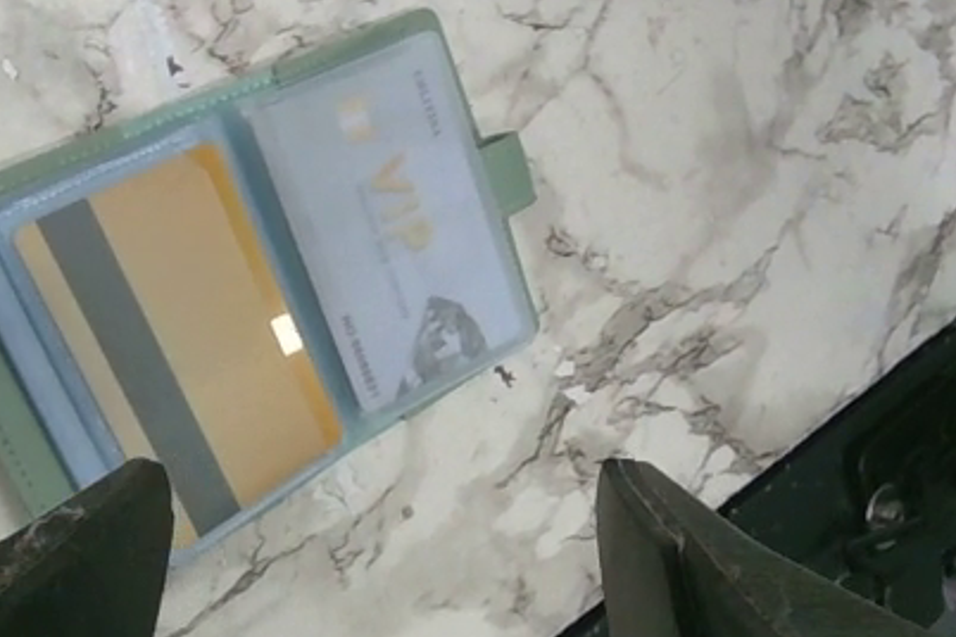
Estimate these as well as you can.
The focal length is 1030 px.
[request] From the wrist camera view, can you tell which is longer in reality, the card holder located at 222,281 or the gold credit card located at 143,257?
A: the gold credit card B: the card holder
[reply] B: the card holder
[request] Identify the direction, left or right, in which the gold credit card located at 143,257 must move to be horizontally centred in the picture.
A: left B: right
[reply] B: right
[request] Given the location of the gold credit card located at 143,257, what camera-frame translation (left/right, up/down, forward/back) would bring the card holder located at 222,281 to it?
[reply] 0.6 inches left; 0.2 inches up; 0.5 inches back.
